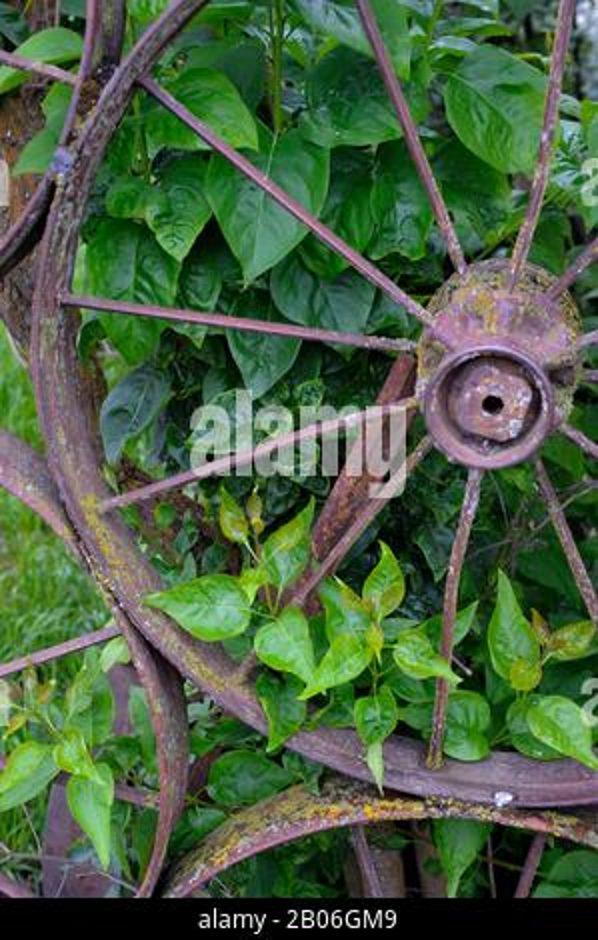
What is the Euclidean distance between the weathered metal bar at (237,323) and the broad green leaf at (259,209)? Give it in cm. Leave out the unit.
8
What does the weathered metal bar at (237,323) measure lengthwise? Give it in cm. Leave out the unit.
24
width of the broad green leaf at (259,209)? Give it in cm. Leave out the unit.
8
